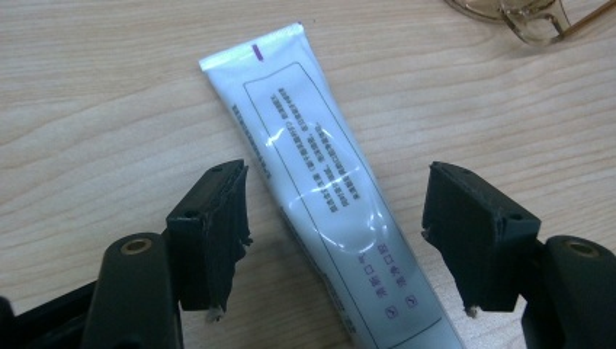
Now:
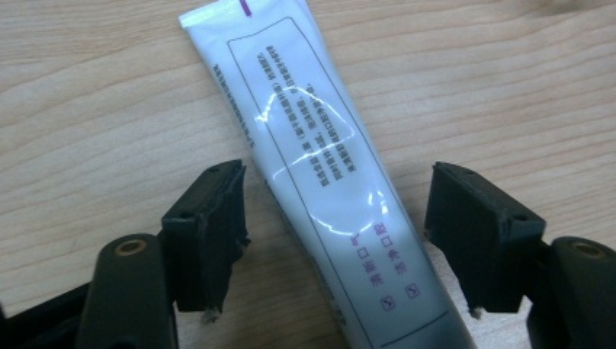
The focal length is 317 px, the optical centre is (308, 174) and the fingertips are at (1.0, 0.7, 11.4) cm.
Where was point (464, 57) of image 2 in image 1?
[447, 94]
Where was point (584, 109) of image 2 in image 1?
[551, 139]
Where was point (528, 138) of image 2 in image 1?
[504, 165]
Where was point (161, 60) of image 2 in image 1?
[182, 98]
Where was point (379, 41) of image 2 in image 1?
[374, 80]
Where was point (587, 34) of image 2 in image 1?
[551, 73]
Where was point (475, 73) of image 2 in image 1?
[458, 108]
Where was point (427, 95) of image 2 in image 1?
[417, 128]
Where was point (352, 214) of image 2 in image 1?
[358, 237]
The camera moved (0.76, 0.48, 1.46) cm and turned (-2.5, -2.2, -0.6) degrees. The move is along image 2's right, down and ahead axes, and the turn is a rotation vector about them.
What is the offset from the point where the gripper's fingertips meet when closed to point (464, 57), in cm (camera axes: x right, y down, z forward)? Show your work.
Match in image 1: (447, 94)
Lens distortion: small
Without the rotation = (447, 94) rotated by (2.5, 2.2, 0.6) degrees = (465, 79)
Shift in y = 79 − 57 = 22 px
Pixels from centre = 79 − 174 = -95 px
Depth = (focal length × move down − pixels from centre × move ahead) / shift = (317 × 0.48 − (-95) × 1.46) / 22 = (152.16 − (-138.7)) / 22 = 290.86 / 22 = 13.2 cm
Right of the camera = (x − centre x) × depth / focal length = (464 − 308) × 13.2 / 317 = 6.5 cm
Down from the camera = (y − centre y) × depth / focal length = (57 − 174) × 13.2 / 317 = -4.9 cm
Offset = (right, down, depth) − fingertips = (6.5, -4.9, 13.2) − (1.0, 0.7, 11.4) = (5.5, -5.6, 1.8) cm
Between the fingers? no
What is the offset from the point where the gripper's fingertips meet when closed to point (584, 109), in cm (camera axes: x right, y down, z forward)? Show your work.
Match in image 1: (551, 139)
Lens distortion: small
Without the rotation = (551, 139) rotated by (2.5, 2.2, 0.6) degrees = (573, 126)
Shift in y = 126 − 109 = 17 px
Pixels from centre = 126 − 174 = -48 px
Depth = (focal length × move down − pixels from centre × move ahead) / shift = (317 × 0.48 − (-48) × 1.46) / 17 = (152.16 − (-70.08)) / 17 = 222.24 / 17 = 13.1 cm
Right of the camera ≈ 11.6 cm
Down from the camera ≈ -2.7 cm
Offset = (right, down, depth) − fingertips = (11.6, -2.7, 13.1) − (1.0, 0.7, 11.4) = (10.6, -3.4, 1.7) cm
Between the fingers? no
